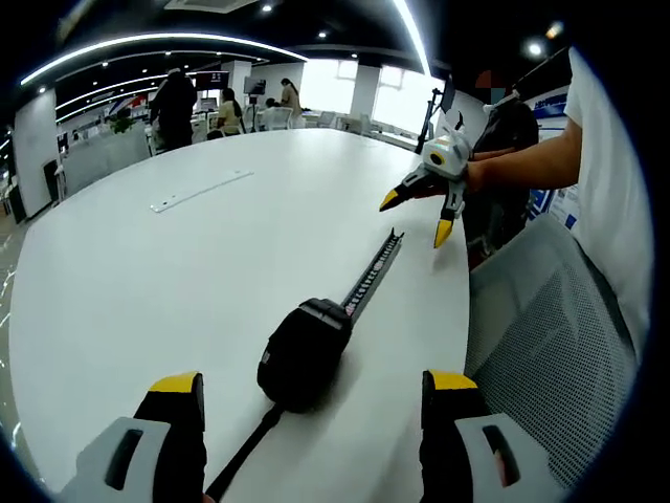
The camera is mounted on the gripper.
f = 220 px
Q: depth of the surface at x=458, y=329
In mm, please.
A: 255 mm.
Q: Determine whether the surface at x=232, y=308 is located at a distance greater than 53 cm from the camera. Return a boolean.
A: False
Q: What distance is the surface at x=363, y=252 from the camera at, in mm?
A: 349 mm.
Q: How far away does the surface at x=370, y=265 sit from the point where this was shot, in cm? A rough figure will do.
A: 32 cm.
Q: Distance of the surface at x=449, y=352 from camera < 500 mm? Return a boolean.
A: True
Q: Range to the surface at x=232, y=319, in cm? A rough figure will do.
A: 22 cm.
